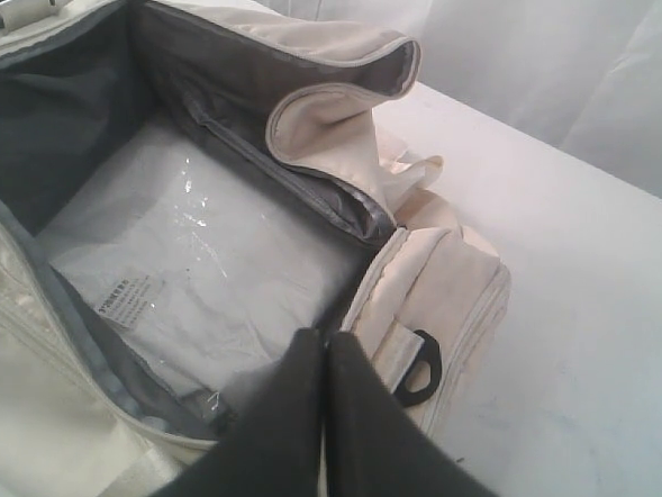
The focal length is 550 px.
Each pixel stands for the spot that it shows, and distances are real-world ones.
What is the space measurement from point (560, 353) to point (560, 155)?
0.287m

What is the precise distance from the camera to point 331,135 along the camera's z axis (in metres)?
0.497

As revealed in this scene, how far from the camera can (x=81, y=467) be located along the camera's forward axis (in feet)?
1.125

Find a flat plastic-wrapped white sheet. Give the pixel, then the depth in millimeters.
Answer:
(182,262), 424 millimeters

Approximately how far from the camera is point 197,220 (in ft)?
1.475

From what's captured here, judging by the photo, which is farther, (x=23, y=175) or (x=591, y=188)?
(x=591, y=188)

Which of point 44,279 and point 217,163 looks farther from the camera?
point 217,163

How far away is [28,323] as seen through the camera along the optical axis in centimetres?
32.0

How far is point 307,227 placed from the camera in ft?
1.528

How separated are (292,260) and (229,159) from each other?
110 mm

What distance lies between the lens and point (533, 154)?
0.697m

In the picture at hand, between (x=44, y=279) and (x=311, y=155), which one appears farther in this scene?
(x=311, y=155)

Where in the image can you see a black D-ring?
(417, 368)

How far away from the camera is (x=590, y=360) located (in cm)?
53.7

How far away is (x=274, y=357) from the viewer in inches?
15.57

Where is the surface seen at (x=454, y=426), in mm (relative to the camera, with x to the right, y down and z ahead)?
(103, 149, 474)

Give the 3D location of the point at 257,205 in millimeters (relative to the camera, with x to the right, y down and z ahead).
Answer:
(-62, -37, 470)

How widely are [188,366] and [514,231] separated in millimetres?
396

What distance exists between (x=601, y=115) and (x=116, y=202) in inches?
24.75
